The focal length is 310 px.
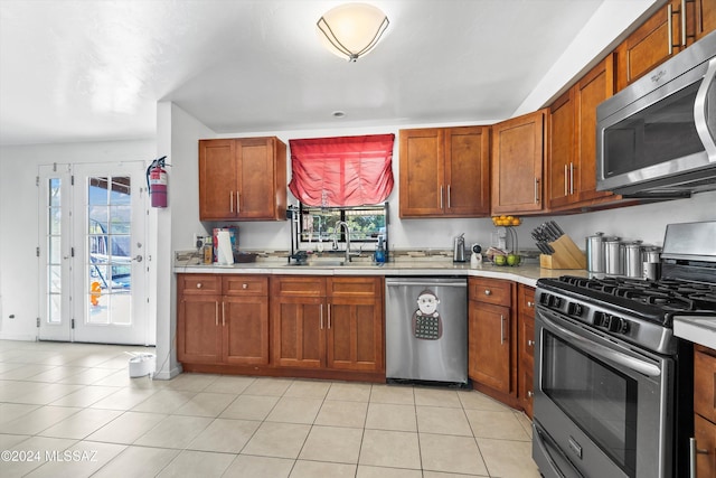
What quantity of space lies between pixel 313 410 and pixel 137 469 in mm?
1032

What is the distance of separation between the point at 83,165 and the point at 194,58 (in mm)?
2884

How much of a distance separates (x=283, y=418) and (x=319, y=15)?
2.51 metres

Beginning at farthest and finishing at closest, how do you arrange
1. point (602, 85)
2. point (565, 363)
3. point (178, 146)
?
point (178, 146) > point (602, 85) > point (565, 363)

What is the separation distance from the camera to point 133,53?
2096mm

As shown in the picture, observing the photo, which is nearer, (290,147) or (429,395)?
(429,395)

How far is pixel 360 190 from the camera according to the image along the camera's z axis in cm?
340

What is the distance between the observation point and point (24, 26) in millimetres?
1830

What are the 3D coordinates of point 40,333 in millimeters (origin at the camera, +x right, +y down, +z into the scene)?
(-3993, 1183, 3957)

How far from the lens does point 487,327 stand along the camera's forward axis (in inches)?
94.2

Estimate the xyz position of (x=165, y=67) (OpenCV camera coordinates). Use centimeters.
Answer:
(-139, -124, 227)

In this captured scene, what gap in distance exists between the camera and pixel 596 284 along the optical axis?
4.44 feet

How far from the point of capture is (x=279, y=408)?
2.28 metres

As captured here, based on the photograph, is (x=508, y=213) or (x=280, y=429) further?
(x=508, y=213)

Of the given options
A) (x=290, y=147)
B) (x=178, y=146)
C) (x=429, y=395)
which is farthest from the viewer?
(x=290, y=147)

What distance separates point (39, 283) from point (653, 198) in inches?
240

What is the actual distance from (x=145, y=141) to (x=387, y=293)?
11.5 feet

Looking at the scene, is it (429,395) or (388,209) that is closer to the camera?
(429,395)

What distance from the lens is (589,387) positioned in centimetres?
126

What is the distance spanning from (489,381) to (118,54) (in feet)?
11.5

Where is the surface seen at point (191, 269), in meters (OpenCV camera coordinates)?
(-1.51, 0.28, 2.87)

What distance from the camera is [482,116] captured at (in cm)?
324

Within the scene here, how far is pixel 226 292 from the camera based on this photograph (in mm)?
2834
